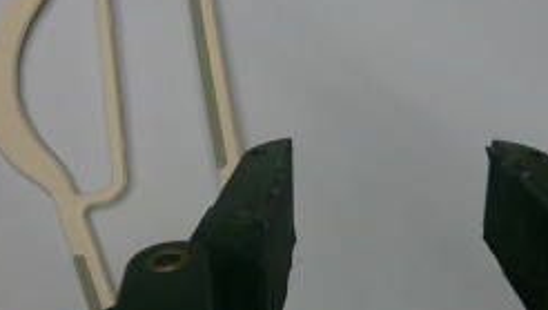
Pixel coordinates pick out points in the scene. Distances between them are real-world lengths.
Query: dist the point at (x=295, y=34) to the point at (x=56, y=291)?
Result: 178 millimeters
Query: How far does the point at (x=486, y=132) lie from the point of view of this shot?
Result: 247 millimeters
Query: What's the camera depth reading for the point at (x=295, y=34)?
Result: 279 millimeters
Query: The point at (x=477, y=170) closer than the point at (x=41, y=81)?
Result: yes
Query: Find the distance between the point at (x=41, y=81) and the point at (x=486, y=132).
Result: 244 millimeters
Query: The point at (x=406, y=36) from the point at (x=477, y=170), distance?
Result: 87 millimeters
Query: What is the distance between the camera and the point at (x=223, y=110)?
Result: 268 millimeters
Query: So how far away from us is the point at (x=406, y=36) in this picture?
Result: 271 millimeters
